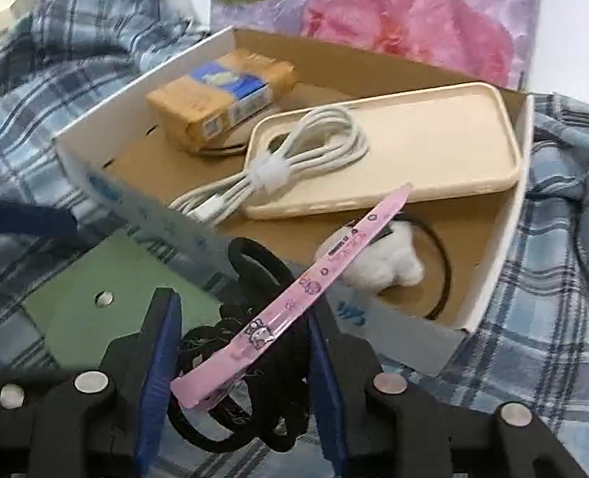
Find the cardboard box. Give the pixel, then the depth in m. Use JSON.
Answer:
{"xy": [456, 330], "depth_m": 0.136}

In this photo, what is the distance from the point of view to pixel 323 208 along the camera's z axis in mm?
211

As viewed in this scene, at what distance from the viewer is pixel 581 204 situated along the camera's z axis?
0.682ft

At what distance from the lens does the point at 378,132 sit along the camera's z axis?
23.1cm

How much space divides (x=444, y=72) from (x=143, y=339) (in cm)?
24.8

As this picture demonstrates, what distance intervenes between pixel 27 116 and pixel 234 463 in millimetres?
317

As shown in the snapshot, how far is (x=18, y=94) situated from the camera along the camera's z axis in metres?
0.307

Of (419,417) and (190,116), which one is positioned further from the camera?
(190,116)

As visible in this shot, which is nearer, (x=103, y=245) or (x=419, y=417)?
(x=419, y=417)

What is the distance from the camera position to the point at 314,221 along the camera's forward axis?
227mm

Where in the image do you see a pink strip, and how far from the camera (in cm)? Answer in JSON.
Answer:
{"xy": [292, 304], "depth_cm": 11.1}

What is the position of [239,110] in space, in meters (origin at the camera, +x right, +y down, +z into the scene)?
(-0.033, -0.077, 0.251)

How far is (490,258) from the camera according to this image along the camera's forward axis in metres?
0.171

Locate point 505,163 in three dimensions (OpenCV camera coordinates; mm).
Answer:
(104, -33, 192)

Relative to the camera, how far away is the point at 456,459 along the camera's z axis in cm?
7.2

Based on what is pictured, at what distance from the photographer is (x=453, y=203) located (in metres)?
0.231

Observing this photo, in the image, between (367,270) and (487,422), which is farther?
(367,270)

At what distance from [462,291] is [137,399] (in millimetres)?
158

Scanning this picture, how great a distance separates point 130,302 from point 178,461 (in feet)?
0.251
